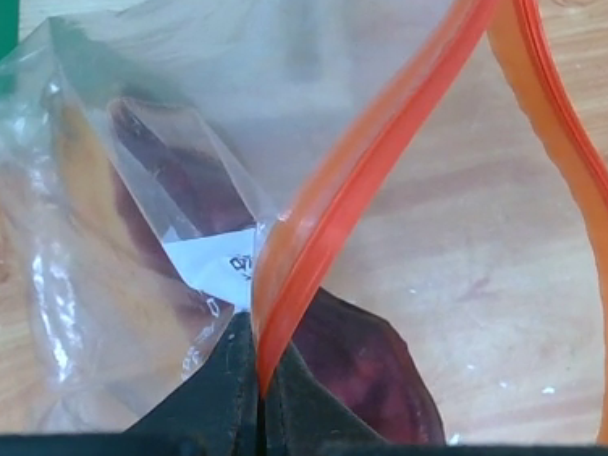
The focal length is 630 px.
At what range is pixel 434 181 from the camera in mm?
375

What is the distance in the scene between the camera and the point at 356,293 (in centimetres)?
36.8

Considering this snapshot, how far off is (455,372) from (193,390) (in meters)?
0.30

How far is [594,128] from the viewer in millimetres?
381

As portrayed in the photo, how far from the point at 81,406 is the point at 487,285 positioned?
241mm

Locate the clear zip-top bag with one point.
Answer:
(126, 202)

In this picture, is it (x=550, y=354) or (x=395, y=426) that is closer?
(x=395, y=426)

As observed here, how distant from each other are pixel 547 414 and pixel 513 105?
0.18 m

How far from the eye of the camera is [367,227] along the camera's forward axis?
1.219 feet

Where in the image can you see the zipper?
(359, 178)

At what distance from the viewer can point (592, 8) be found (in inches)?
15.18

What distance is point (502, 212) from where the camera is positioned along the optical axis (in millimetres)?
375

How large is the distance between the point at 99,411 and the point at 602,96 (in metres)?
0.34

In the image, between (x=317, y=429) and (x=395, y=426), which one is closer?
(x=317, y=429)

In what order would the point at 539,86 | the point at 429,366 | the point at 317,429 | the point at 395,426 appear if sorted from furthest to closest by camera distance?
the point at 429,366
the point at 395,426
the point at 539,86
the point at 317,429

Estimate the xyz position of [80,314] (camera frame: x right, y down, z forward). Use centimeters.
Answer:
(-12.1, 4.7, 33.1)

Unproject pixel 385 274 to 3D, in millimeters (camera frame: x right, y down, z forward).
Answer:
(47, 27, 370)

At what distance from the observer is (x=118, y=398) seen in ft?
1.10

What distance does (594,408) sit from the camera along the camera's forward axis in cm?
36.9
